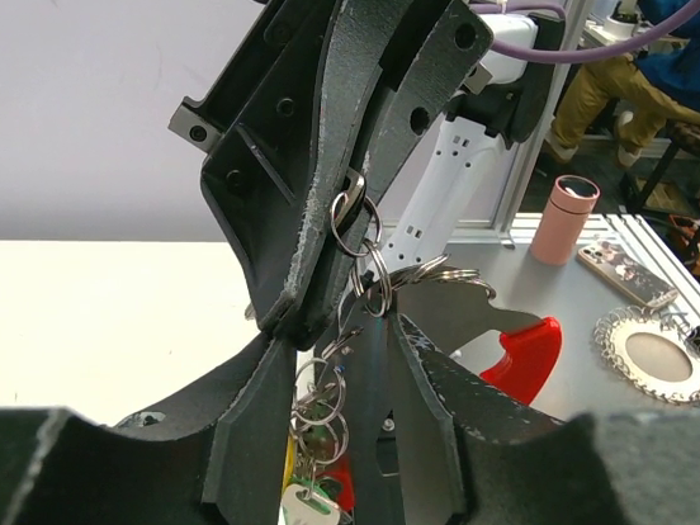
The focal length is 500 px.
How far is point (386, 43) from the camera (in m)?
0.15
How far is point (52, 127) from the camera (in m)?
0.70
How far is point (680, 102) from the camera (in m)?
1.60
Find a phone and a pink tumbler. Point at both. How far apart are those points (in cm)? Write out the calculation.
Phone: at (606, 258), depth ≈ 81.0 cm
Pink tumbler: at (573, 198), depth ≈ 72.6 cm
Offset in the image plane ≈ 12.7 cm
Depth offset = 81.0 − 72.6 = 8.4 cm
Distance = √(offset in the image plane² + depth offset²) = √(12.7² + 8.4²) = 15.2 cm
